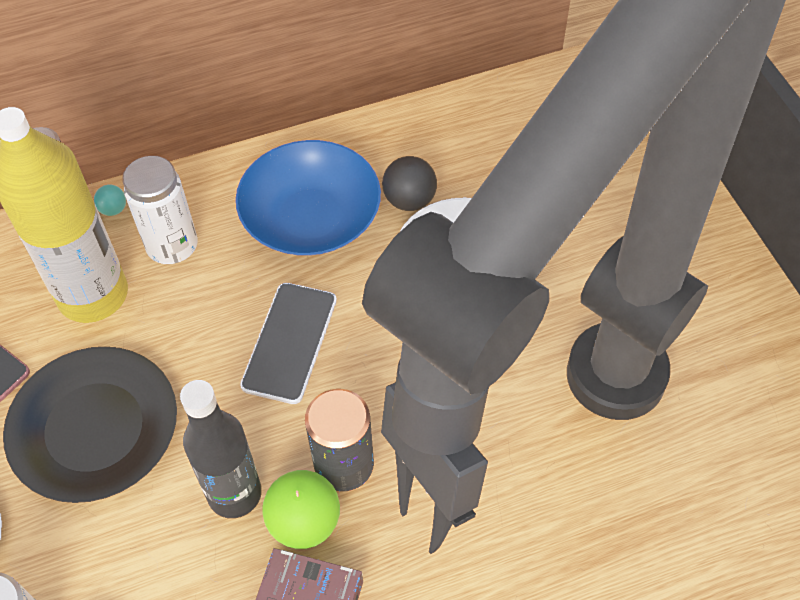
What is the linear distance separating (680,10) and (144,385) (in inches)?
30.79

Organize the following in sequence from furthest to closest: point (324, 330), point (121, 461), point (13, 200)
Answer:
point (324, 330) > point (121, 461) > point (13, 200)

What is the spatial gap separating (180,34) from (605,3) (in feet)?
4.970

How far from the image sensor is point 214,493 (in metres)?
1.072

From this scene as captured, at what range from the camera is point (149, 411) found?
119.0 centimetres

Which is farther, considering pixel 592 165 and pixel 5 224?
pixel 5 224

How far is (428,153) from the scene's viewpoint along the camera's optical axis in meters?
1.398

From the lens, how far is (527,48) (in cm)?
174.5

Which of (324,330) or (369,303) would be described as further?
(324,330)

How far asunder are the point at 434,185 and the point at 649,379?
0.358 metres

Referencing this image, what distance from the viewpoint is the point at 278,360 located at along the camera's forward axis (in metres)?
1.223

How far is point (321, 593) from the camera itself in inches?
41.24

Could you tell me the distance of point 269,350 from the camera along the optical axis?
48.44 inches

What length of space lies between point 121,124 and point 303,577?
0.802 meters

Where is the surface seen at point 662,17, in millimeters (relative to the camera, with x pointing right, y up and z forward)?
(159, 171, 637)

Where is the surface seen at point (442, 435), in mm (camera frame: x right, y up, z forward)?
(31, -98, 763)

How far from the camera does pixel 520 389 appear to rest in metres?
1.208
